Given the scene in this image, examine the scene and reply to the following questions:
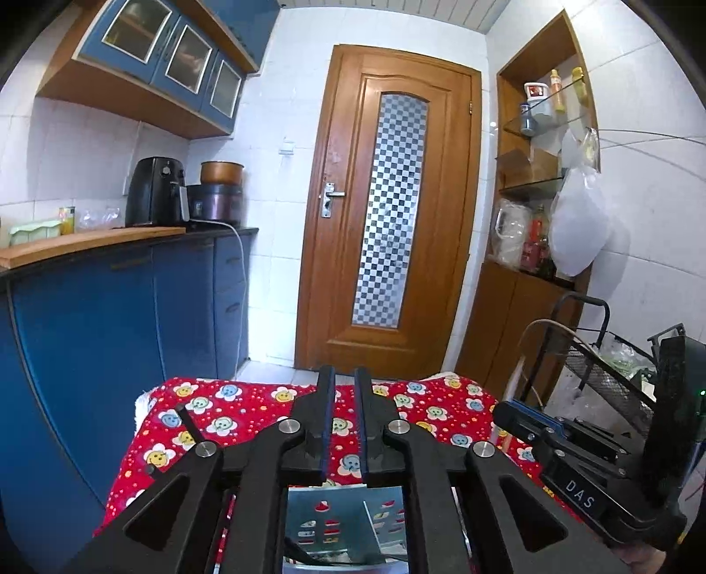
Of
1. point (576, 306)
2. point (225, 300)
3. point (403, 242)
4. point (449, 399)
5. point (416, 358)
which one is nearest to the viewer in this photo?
point (449, 399)

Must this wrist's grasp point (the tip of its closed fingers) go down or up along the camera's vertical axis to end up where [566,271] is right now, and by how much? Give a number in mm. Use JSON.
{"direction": "up", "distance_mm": 114}

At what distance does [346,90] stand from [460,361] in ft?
5.153

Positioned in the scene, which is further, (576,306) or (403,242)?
(403,242)

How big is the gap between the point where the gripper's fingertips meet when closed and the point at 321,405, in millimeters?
39

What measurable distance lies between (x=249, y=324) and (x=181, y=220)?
79.0cm

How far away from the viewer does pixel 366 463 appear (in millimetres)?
67

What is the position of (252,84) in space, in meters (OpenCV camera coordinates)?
(-0.546, -1.253, 1.128)

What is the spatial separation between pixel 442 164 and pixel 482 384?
1090 mm

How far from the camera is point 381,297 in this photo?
1438 millimetres

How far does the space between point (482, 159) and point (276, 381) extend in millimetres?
1664

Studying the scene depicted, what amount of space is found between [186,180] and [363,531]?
1733 mm

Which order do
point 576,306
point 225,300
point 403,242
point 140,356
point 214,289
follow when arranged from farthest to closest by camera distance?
point 403,242, point 225,300, point 214,289, point 140,356, point 576,306

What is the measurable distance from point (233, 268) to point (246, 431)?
3.402ft

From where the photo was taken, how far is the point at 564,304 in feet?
1.958

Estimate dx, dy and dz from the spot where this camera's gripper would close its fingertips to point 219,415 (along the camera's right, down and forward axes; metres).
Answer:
(-0.178, 0.122, 0.197)

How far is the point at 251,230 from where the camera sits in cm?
129.0

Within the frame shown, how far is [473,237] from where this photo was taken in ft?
4.328

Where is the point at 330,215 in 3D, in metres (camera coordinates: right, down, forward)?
(-0.085, -0.434, 1.318)

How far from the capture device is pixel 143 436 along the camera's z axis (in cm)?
24.1

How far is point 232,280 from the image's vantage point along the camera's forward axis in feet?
3.987

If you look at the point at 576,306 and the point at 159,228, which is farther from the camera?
the point at 159,228

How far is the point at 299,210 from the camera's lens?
1.337m

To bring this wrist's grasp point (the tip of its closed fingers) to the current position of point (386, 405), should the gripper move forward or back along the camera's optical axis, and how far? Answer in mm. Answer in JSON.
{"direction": "back", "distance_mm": 41}

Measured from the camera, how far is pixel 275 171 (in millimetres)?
1281

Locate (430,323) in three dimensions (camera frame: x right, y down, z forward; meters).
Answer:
(0.460, 0.115, 1.454)

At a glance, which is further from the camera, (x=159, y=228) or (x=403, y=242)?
(x=403, y=242)
